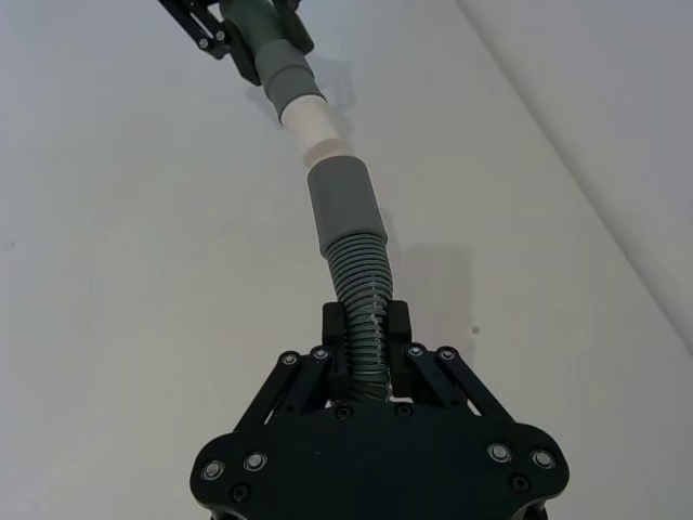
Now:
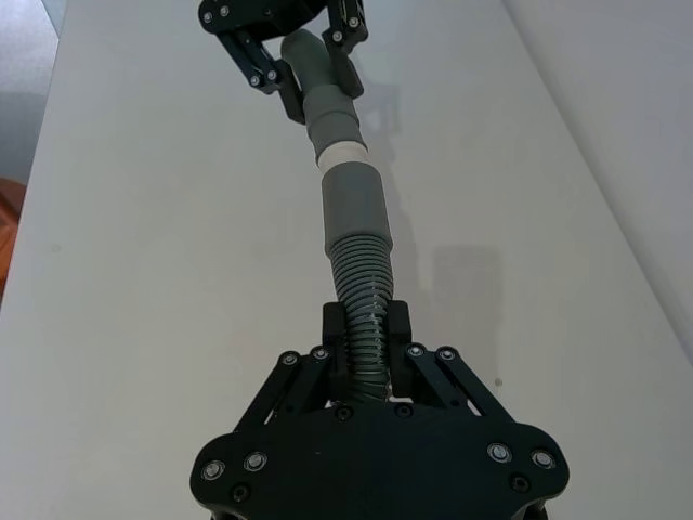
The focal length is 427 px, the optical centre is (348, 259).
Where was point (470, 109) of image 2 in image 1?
[420, 80]
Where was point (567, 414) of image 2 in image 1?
[541, 352]
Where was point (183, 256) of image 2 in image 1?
[148, 240]
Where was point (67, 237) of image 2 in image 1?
[21, 233]
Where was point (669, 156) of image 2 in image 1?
[608, 107]
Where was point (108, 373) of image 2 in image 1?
[80, 363]
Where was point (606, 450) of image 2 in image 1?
[580, 380]
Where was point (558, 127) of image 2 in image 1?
[504, 91]
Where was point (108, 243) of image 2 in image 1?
[67, 234]
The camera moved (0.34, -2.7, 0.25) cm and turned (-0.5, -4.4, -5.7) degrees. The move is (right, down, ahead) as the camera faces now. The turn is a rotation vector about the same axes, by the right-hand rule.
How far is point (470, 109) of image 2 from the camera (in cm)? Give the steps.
Same point in image 1: (420, 80)
Lens distortion: small
Without the rotation = (420, 80) rotated by (0.5, 4.4, 5.7) degrees = (473, 82)
Parallax in y = 82 − 109 = -27 px
Pixels from centre = 82 − 259 = -177 px
Depth = (focal length × move down − pixels from centre × move ahead) ÷ parallax = (427 × (-2.7) − (-177) × 0.25) ÷ (-27) = (-1152.9 − (-44.25)) ÷ (-27) = -1108.65 ÷ (-27) = 41.1 cm
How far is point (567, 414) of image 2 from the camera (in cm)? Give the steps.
Same point in image 1: (541, 352)
Lens distortion: small
Without the rotation = (541, 352) rotated by (0.5, 4.4, 5.7) degrees = (571, 373)
Parallax in y = 373 − 414 = -41 px
Pixels from centre = 373 − 259 = 114 px
Depth = (focal length × move down − pixels from centre × move ahead) ÷ parallax = (427 × (-2.7) − 114 × 0.25) ÷ (-41) = (-1152.9 − 28.5) ÷ (-41) = -1181.4 ÷ (-41) = 28.8 cm
